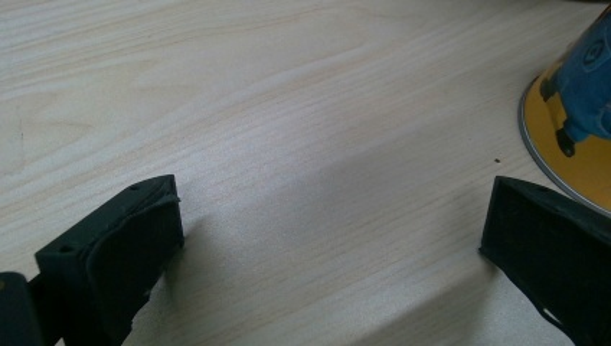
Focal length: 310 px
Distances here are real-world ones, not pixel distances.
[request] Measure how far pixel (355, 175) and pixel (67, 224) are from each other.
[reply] 9.4 cm
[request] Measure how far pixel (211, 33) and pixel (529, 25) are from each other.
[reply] 14.3 cm
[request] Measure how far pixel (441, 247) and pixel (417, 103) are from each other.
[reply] 5.5 cm
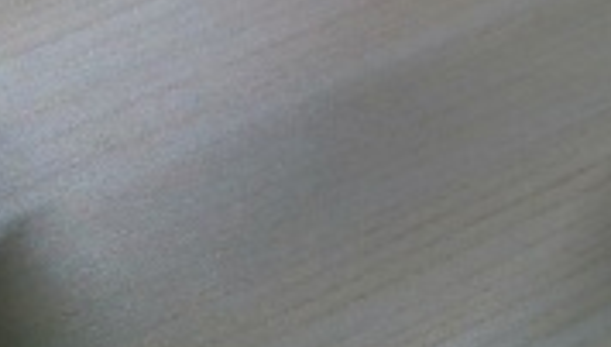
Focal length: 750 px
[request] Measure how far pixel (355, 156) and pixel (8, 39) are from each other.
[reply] 5.4 cm
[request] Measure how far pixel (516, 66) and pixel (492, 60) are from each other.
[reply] 0.4 cm
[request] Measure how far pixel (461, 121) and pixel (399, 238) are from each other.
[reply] 2.0 cm
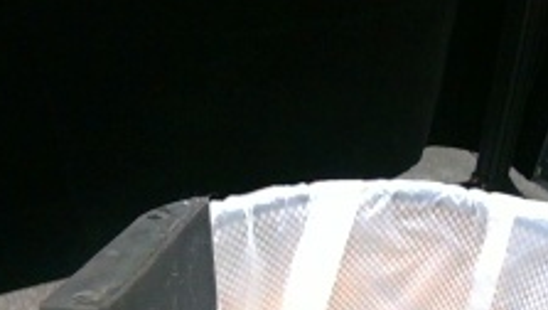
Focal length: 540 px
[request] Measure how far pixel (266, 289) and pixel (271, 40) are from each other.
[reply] 97.5 cm
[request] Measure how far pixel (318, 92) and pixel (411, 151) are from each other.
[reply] 40.2 cm
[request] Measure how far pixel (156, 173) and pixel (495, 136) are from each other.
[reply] 97.9 cm
